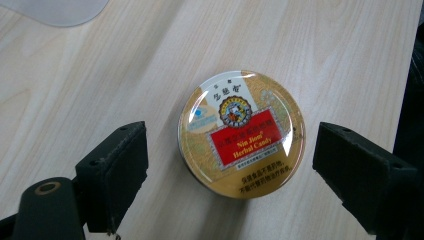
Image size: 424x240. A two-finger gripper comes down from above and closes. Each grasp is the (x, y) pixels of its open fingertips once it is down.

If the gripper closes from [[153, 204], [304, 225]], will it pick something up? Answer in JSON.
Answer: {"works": false, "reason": "slips"}

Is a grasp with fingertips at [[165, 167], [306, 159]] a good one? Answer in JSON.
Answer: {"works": true}

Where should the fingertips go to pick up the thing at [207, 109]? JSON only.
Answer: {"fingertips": [[202, 74], [275, 200]]}

